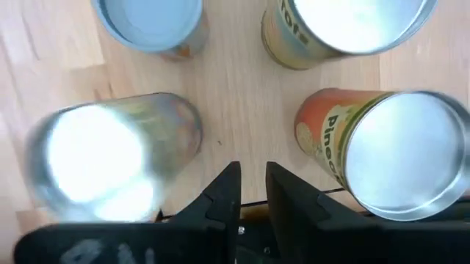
Q1. Work out how far the gripper fingertips are from the orange can at (382, 158). Answer in cm. Answer in JSON.
A1. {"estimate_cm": 6.9}

